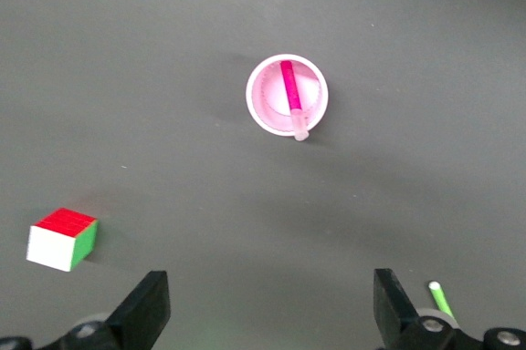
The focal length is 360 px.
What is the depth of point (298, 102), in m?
0.451
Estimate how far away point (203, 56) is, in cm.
47.2
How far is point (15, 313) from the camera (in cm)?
60.3
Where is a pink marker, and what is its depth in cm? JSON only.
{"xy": [299, 119], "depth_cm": 40.6}
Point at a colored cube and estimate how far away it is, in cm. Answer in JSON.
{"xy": [61, 238], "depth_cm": 49.1}
